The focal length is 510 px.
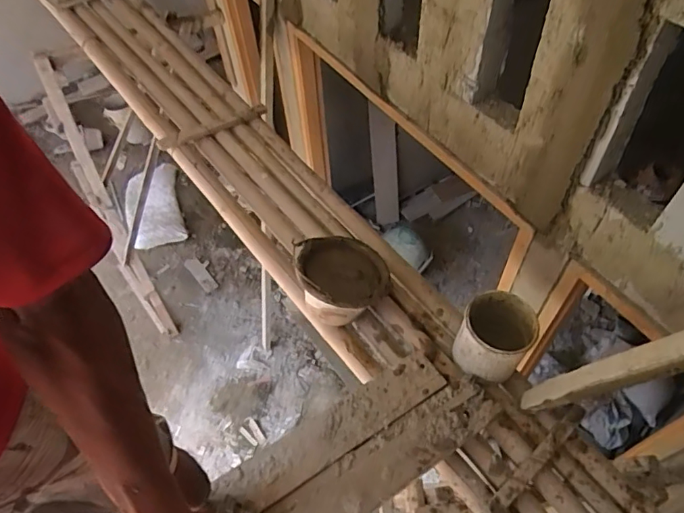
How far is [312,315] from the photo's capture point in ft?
4.850

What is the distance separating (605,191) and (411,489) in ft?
3.000

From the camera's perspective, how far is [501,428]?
1319mm

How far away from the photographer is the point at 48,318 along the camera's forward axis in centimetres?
40.2

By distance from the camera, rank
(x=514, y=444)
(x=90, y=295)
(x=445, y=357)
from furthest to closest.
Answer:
(x=445, y=357) → (x=514, y=444) → (x=90, y=295)

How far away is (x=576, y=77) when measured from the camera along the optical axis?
1071 millimetres

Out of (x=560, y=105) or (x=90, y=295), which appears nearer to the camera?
(x=90, y=295)

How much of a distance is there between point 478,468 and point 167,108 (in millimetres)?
1862

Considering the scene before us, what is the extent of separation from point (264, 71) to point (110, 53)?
0.739 m

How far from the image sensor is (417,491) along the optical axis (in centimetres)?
133.3

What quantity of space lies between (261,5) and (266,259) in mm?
1456

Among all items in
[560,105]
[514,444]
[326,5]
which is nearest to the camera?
[560,105]

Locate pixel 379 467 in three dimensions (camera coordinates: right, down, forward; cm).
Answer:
(8.8, 48.9, 116.8)

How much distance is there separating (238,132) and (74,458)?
1.724 metres

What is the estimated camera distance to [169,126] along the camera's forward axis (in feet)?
6.929

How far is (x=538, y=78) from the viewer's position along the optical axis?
1168 mm

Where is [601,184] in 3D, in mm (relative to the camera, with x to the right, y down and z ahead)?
(631, -174, 1208)

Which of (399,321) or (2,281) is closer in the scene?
(2,281)

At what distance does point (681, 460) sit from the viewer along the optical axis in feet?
4.372

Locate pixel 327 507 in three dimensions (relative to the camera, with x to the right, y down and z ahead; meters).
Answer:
(-0.031, 0.555, 1.120)

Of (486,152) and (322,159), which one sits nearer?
(486,152)

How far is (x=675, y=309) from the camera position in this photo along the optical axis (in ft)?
3.707

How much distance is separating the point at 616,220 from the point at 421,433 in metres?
0.696
